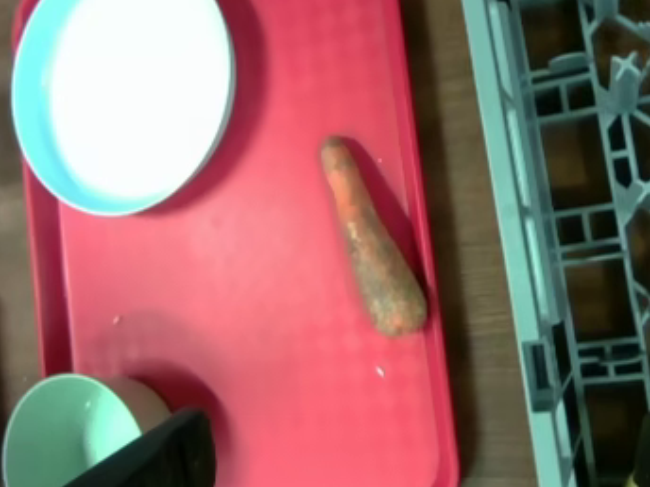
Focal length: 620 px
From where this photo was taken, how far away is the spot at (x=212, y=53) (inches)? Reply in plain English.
The distance between the lens and the spot at (x=212, y=53) is 16.6 inches.
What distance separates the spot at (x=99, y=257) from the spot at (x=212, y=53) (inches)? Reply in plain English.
The direct distance between the spot at (x=99, y=257) and the spot at (x=212, y=53) works out to 6.7 inches.
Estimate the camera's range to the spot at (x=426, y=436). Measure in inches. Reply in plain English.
The depth of the spot at (x=426, y=436) is 14.4 inches.
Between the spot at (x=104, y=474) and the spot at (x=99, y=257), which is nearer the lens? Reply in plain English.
Of the spot at (x=104, y=474) and the spot at (x=99, y=257), the one nearer the lens is the spot at (x=104, y=474).
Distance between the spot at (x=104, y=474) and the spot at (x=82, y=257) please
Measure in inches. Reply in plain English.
The vector from the spot at (x=104, y=474) to the spot at (x=82, y=257) has a length of 17.0 inches.
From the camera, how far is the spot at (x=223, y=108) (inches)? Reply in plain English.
Seen from the camera, the spot at (x=223, y=108) lies at a depth of 15.8 inches.
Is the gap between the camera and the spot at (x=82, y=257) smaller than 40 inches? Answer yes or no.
yes
